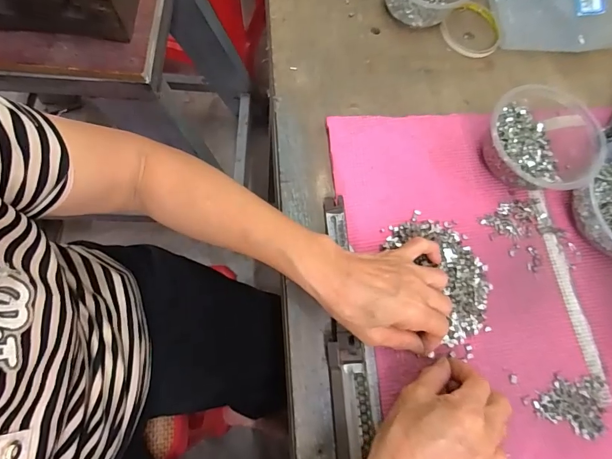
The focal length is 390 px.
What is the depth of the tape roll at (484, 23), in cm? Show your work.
Opposite edges: (440, 30), (498, 30)
Real size: about 7.9 cm
Apparent size = 498 - 440 = 58 px
Depth = focal length * real size / apparent size = 390 * 7.9 / 58 = 53.1 cm
